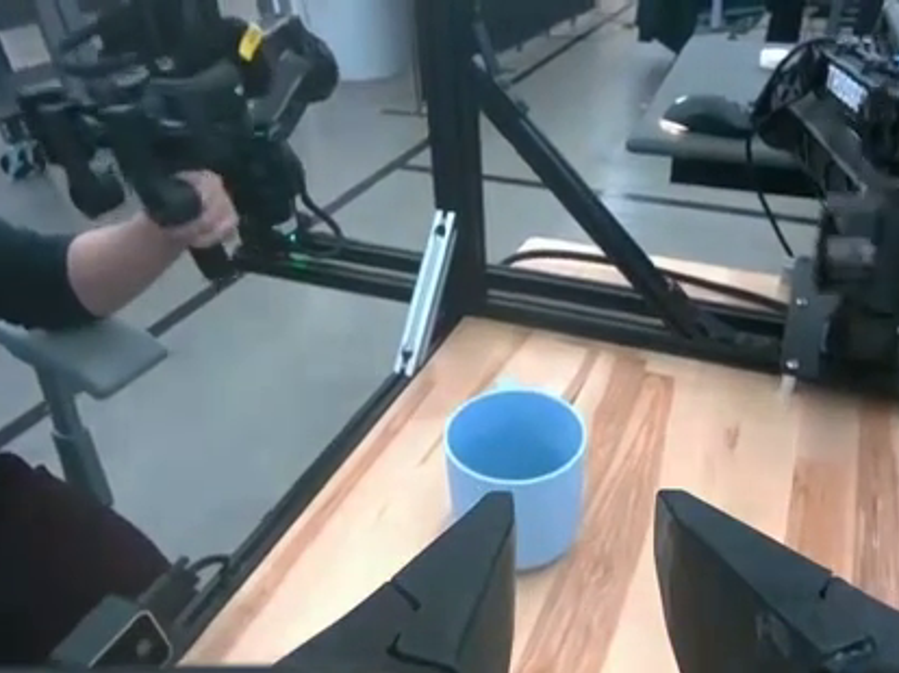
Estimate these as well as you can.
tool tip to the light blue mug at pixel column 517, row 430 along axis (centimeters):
33.0
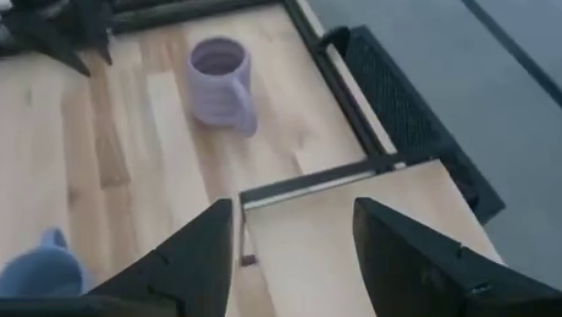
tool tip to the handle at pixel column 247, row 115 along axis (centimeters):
38.0
